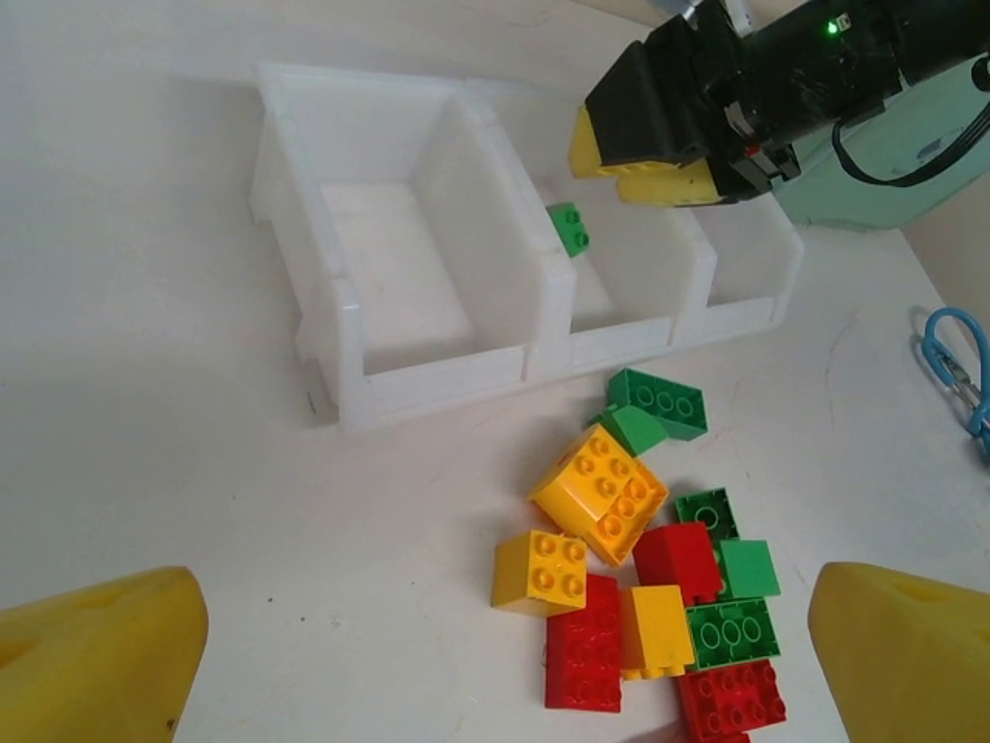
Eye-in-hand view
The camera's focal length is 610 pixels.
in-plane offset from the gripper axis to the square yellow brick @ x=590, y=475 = Right by 1.8 in, down by 4.5 in.
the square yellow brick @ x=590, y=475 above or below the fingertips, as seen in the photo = Above.
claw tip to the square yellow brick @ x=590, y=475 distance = 9.0 in.
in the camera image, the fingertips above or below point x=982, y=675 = Above.
